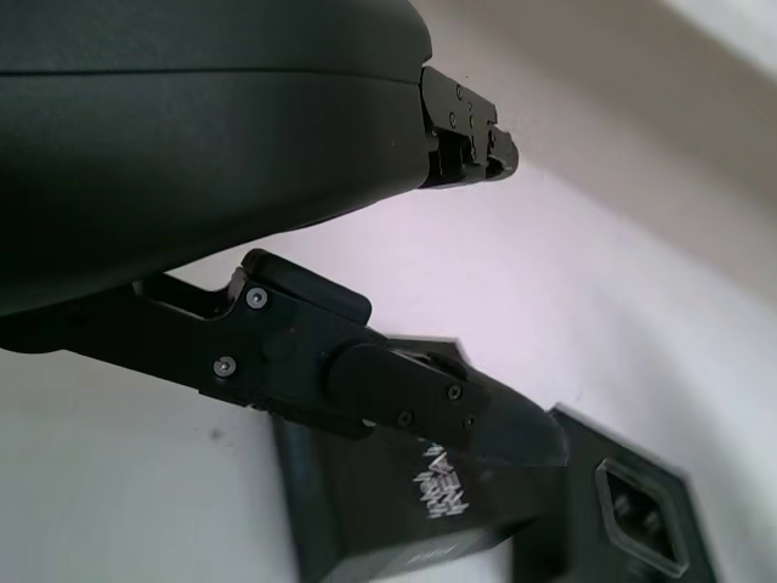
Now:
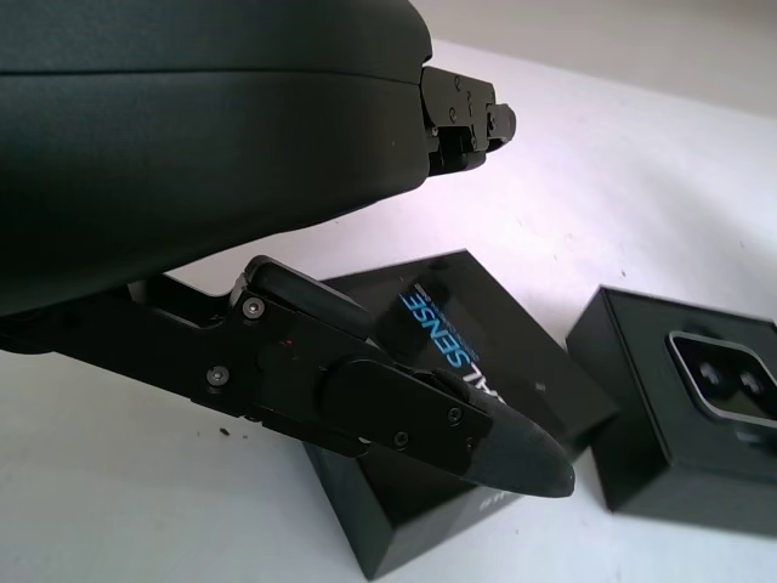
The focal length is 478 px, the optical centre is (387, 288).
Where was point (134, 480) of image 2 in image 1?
[112, 446]
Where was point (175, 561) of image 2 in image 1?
[127, 527]
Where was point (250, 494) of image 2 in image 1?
[205, 490]
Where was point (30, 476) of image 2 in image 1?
[28, 415]
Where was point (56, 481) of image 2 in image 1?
[47, 426]
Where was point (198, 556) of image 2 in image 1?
[147, 529]
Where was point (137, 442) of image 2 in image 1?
[124, 415]
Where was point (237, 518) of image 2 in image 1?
[188, 506]
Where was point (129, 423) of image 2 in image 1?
[121, 396]
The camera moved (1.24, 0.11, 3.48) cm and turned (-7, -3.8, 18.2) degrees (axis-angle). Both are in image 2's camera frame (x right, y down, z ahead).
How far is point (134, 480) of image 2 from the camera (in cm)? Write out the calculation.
Match in image 1: (112, 446)
Lens distortion: small
Without the rotation = (112, 446) rotated by (7, 3.8, -18.2) degrees = (211, 447)
Shift in x = 211 - 134 = 77 px
Pixels from centre = 211 - 387 = -176 px
Depth = (focal length * move right - pixels from centre * move ahead) / shift = (478 * 1.24 - (-176) * 3.48) / 77 = (592.72 - (-612.48)) / 77 = 1205.2 / 77 = 15.7 cm
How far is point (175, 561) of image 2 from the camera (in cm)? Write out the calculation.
Match in image 1: (127, 527)
Lens distortion: small
Without the rotation = (127, 527) rotated by (7, 3.8, -18.2) degrees = (250, 511)
Shift in x = 250 - 175 = 75 px
Pixels from centre = 250 - 387 = -137 px
Depth = (focal length * move right - pixels from centre * move ahead) / shift = (478 * 1.24 - (-137) * 3.48) / 75 = (592.72 - (-476.76)) / 75 = 1069.48 / 75 = 14.3 cm
